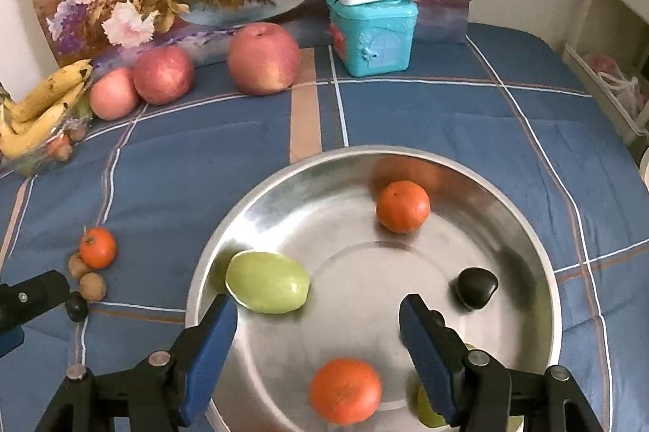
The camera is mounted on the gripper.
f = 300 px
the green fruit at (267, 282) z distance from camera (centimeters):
16.7
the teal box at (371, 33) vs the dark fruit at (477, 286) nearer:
dark fruit
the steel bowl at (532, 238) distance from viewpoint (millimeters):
162
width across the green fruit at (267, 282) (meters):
0.051
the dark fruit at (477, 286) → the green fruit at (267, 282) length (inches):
5.1
